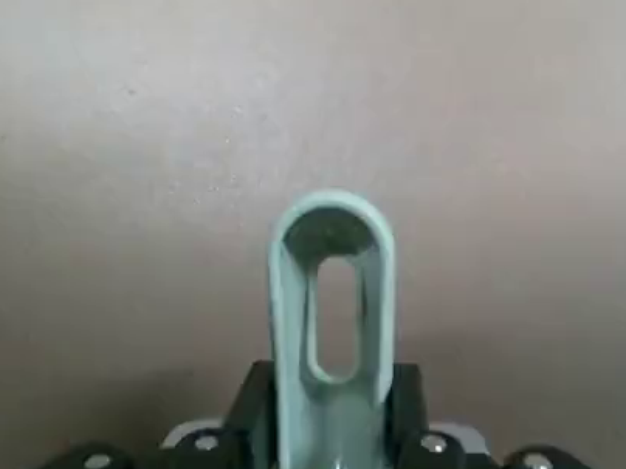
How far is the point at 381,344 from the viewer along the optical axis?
145 millimetres

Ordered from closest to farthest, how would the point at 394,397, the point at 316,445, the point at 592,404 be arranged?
the point at 394,397 < the point at 316,445 < the point at 592,404

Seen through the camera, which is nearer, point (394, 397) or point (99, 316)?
point (394, 397)

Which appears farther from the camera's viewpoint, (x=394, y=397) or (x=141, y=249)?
(x=141, y=249)

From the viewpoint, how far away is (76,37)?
0.897 ft

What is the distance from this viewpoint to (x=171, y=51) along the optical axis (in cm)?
26.7

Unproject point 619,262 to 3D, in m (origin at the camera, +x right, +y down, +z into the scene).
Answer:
(0.123, 0.011, 0.232)

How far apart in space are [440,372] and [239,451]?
5.25 inches

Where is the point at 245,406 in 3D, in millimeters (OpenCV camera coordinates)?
(-14, 36, 130)

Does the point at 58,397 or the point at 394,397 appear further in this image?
the point at 58,397

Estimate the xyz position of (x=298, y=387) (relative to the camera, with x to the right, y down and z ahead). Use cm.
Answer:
(-0.3, 3.8, 15.2)

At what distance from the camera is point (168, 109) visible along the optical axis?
263 millimetres

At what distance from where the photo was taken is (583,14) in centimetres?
24.9

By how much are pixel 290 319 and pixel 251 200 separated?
0.11m

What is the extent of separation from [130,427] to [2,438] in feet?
0.17

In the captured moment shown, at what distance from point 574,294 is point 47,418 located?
21.3 centimetres

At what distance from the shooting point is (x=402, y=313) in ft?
0.78

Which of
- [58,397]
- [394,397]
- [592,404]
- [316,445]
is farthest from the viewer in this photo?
[58,397]

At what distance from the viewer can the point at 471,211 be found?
24.2 cm

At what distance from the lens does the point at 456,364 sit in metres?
0.23

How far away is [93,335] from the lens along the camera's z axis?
0.25 m

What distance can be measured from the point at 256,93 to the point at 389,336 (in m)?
0.15
